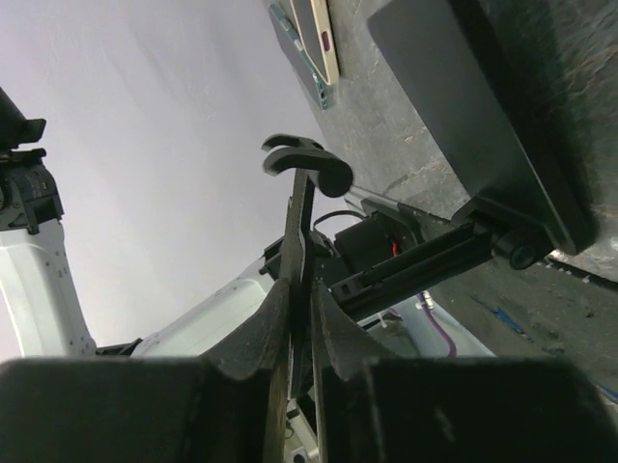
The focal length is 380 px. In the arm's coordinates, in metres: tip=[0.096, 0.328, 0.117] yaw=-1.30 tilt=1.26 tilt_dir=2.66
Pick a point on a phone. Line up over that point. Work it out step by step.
Phone: at (312, 16)
Where the gripper would land: (519, 183)
Offset right in the picture ≈ -0.169 m
Offset up in the picture ≈ -0.176 m (as if seen from straight overhead; perspective puts the point's pixel above the landing spot)
Picture right, in the arm's axes = (cos(yaw), sin(yaw)) = (cos(-1.30), sin(-1.30)) = (0.267, -0.964)
Picture up, in the arm's axes = (-sin(yaw), cos(yaw)) = (0.964, 0.267)
Move = offset right × picture right + offset up × picture up = -0.169 × (0.267, -0.964) + (-0.176) × (0.964, 0.267) = (-0.215, 0.116) m
Target = tip + move = (0.096, 0.328) + (-0.215, 0.116) = (-0.119, 0.444) m
Distance to move = √((-0.215)² + 0.116²) = 0.244 m
Lined up before the move (within 0.02 m)? 0.244 ≥ 0.02, so no
